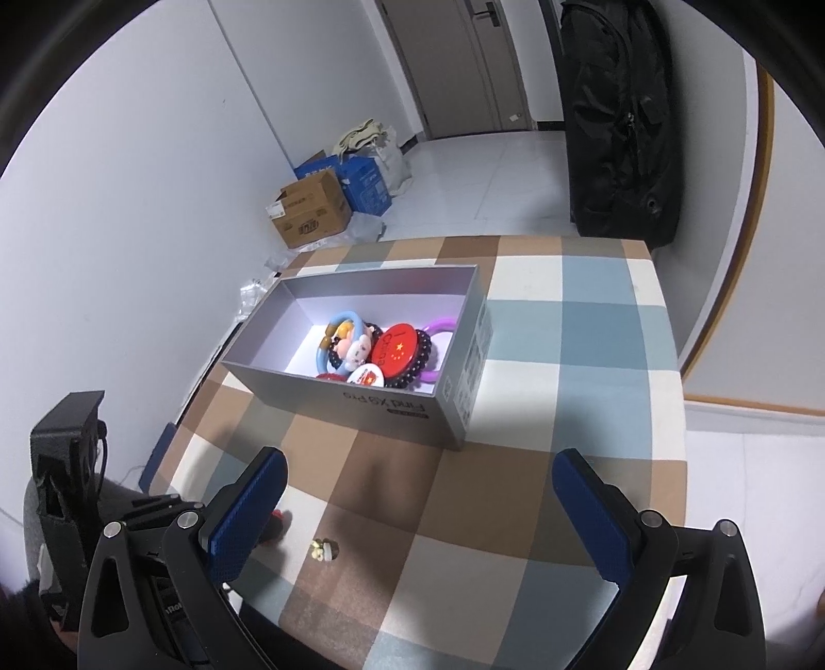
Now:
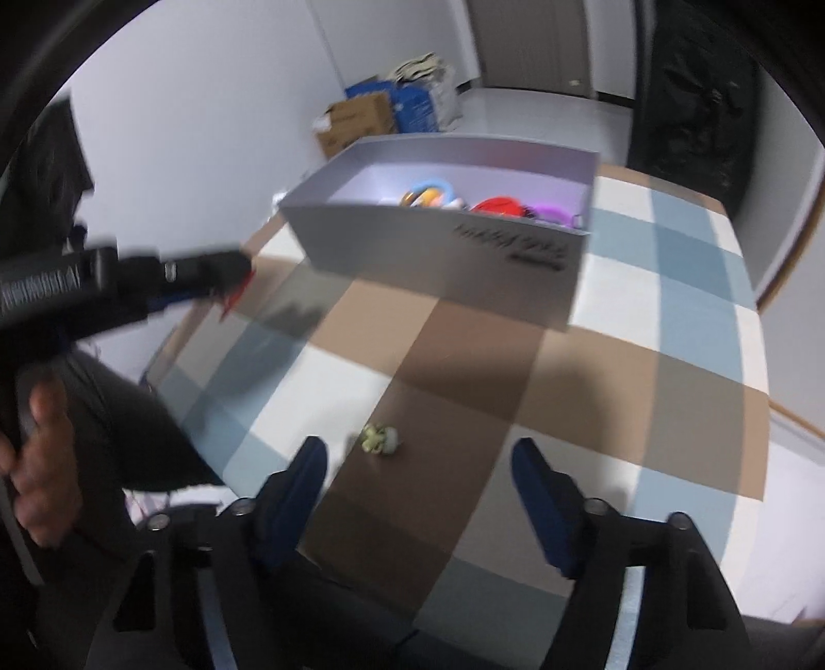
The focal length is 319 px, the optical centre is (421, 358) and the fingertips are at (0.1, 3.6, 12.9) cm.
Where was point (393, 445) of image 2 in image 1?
[330, 555]
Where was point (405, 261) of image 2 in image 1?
[323, 408]
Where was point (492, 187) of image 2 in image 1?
[396, 309]
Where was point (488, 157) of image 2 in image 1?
[389, 285]
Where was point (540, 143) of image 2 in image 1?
[426, 266]
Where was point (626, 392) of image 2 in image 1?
[514, 498]
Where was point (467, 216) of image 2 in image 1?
[346, 387]
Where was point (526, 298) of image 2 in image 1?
[417, 432]
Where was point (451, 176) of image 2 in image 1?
[363, 303]
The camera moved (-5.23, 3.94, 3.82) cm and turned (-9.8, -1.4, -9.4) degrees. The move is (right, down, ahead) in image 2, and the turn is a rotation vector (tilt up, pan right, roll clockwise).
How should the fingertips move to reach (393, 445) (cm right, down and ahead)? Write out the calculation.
Same point in image 1: (330, 555)
Lens distortion: too large to triangulate
Depth by eye ~ 13.1 cm
Right of the camera = (x - centre x) * depth / focal length = (393 - 421) * 13.1 / 319 = -1.1 cm
Down from the camera = (y - centre y) * depth / focal length = (445 - 358) * 13.1 / 319 = 3.6 cm
Offset = (right, down, depth) - fingertips = (-1.1, 3.6, 13.1) - (0.1, 3.6, 12.9) = (-1.2, 0.0, 0.2) cm
Between the fingers? yes
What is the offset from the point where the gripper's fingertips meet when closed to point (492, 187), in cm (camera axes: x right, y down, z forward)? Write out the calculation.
Same point in image 1: (396, 309)
Lens distortion: too large to triangulate
Depth by eye ~ 19.5 cm
Right of the camera ~ 4.9 cm
Down from the camera ~ -11.9 cm
Offset = (right, down, depth) - fingertips = (4.9, -11.9, 19.5) - (0.1, 3.6, 12.9) = (4.8, -15.5, 6.6) cm
Between the fingers? no
